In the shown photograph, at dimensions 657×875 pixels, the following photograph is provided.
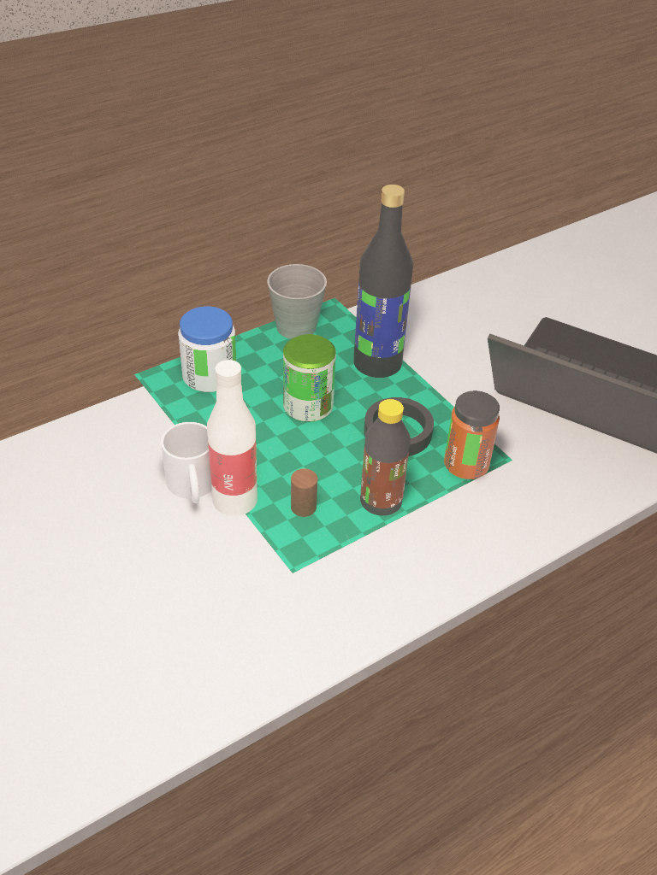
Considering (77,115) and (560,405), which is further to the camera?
(77,115)

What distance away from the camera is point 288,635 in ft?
3.790

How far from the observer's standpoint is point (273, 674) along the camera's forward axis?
111.7cm

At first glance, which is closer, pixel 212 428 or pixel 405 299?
pixel 212 428

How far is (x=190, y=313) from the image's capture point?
141.5 centimetres

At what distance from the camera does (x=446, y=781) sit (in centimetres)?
193.4

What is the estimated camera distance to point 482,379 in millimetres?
1493

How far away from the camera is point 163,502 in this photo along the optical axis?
4.251 feet

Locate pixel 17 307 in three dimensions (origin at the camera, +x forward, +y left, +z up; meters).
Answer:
(2.965, 0.948, 0.398)

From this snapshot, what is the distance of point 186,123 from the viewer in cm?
382.6

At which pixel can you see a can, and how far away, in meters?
(309, 378), 1.348 meters

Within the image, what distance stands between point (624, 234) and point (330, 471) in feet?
2.694

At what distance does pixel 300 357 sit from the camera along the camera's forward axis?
134.6cm

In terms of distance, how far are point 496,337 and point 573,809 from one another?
42.75 inches

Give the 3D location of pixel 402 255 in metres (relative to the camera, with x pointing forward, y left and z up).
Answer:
(1.352, -0.103, 0.254)

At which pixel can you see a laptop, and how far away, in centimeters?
(581, 384), 129.1 centimeters

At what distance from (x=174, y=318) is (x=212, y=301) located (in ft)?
0.464

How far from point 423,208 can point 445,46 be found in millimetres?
1389

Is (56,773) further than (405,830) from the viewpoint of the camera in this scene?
No
